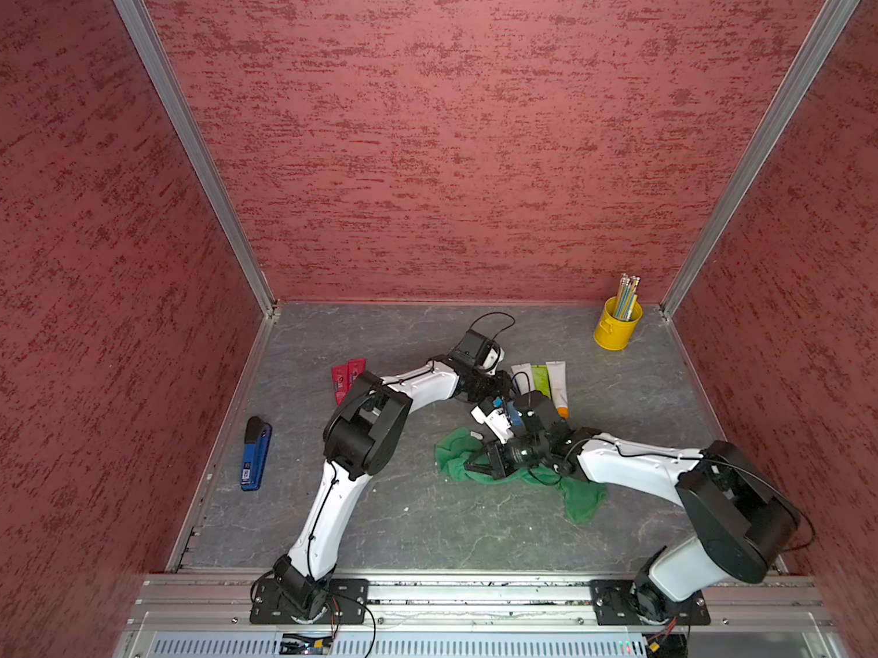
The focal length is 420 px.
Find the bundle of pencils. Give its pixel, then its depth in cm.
(629, 285), 105.4 cm
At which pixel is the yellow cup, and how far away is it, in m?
(612, 333), 1.081 m
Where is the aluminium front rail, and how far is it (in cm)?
(765, 602), 77.1 cm
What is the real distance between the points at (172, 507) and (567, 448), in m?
0.790
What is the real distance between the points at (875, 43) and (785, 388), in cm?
59.5
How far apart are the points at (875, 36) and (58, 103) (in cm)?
124.8
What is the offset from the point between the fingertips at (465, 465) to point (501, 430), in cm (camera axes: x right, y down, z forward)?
6.7, -7.9, -4.0
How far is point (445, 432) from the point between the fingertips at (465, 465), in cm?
14.8
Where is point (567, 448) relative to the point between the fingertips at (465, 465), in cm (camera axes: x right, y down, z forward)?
15.6, -7.9, -17.6
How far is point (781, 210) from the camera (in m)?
0.859
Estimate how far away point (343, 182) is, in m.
0.964
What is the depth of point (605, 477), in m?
0.613
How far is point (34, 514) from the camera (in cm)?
56.7
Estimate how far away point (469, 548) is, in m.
0.815
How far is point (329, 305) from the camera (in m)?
1.234
